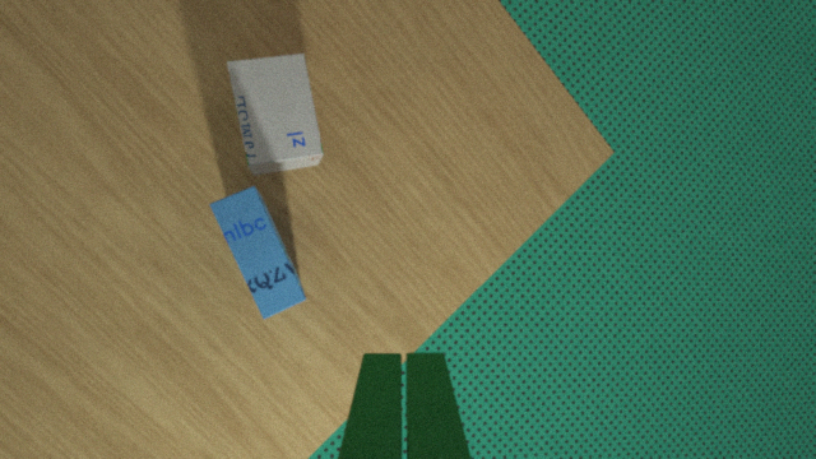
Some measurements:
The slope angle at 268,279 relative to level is 0°.
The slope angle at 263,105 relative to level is 0°.
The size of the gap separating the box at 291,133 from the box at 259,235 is 19 millimeters.
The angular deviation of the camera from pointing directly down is 14°.
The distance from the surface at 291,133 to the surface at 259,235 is 91 millimeters.
